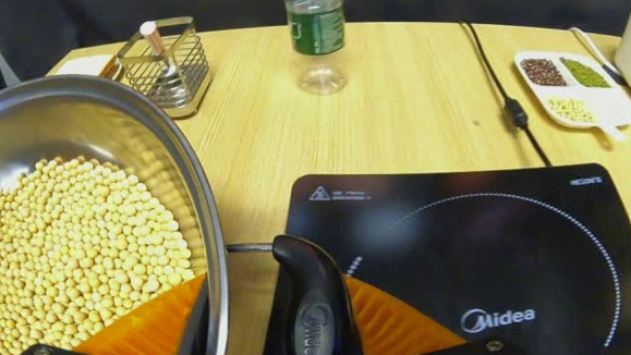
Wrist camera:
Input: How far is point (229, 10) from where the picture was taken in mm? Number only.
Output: 587
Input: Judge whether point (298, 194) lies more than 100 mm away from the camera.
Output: Yes.
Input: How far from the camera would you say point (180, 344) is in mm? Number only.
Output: 88
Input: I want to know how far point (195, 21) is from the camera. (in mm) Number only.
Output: 610
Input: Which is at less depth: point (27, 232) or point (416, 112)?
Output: point (27, 232)
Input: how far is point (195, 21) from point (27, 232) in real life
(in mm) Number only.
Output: 595
